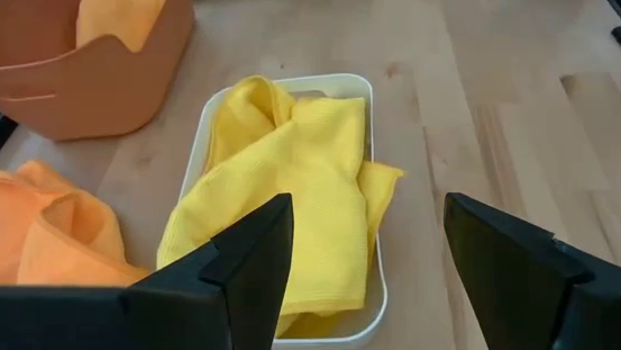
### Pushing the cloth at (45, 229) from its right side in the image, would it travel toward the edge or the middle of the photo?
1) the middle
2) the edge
2)

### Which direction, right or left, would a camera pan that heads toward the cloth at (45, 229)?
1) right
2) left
2)

